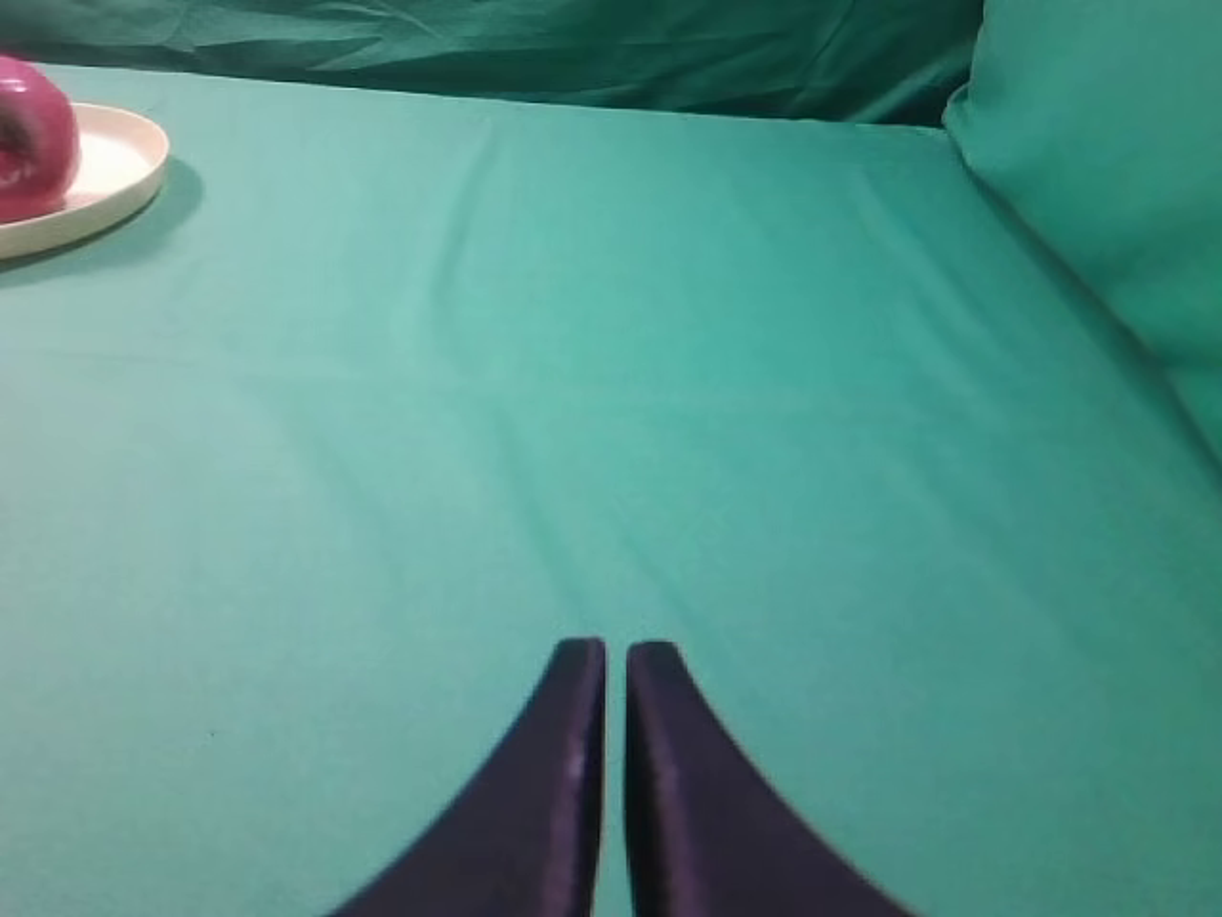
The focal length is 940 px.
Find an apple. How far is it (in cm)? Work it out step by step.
Pixel: (41, 138)
Edges: (40, 73), (40, 214)
Size in pixels = 214 - 73 = 141 px
True size: about 6.7 cm
Depth = focal length * true size / size in pixels = 940 * 6.7 / 141 = 44.7 cm
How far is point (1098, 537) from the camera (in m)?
0.34
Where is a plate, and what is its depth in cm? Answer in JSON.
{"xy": [125, 148], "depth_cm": 55.6}
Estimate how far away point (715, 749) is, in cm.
9.0
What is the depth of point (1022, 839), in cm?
24.5
